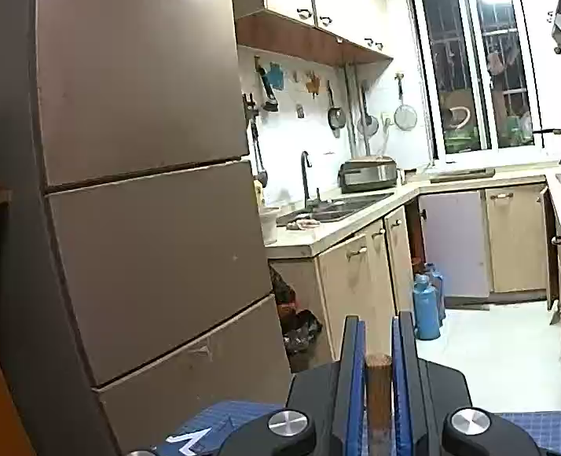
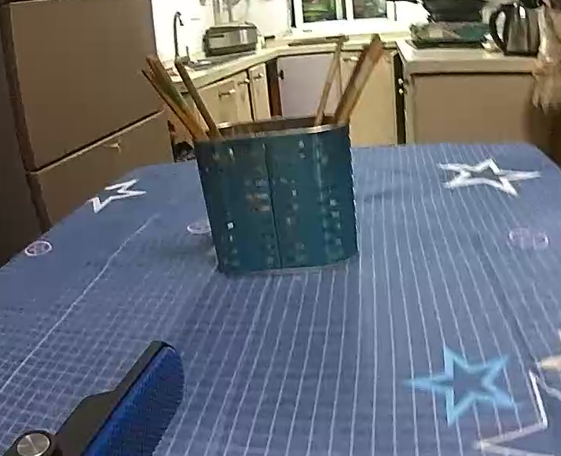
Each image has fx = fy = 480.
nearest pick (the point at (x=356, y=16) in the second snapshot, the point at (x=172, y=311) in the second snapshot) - the point at (x=172, y=311) in the second snapshot
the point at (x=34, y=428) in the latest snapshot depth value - 31.4cm
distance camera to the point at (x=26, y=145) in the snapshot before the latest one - 79.3cm
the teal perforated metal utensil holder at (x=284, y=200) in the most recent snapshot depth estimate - 45.5cm
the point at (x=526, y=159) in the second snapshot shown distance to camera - 70.3cm
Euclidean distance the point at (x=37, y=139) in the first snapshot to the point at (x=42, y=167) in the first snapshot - 4.8cm
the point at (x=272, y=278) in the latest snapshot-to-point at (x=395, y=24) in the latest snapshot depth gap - 277.2cm
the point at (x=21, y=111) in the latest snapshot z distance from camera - 86.9cm
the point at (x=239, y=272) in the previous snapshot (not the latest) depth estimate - 115.4cm
